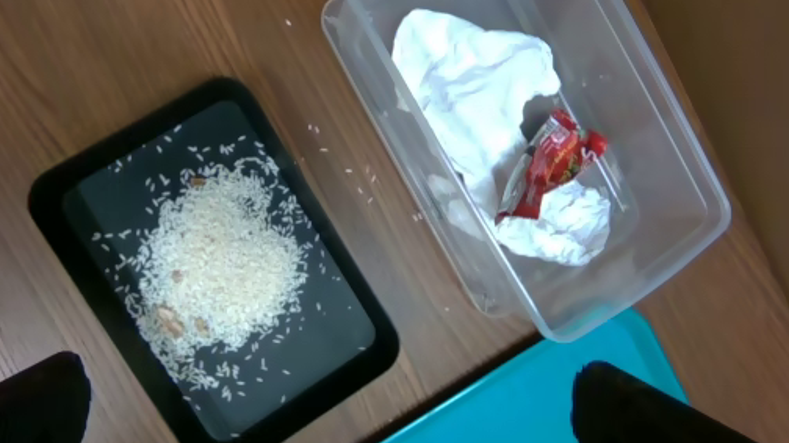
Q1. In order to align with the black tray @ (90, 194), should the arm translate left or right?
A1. left

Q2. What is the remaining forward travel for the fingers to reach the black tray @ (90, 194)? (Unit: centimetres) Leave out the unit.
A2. 29.8

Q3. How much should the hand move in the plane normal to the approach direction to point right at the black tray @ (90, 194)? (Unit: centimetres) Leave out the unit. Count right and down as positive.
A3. (-19.8, 10.2)

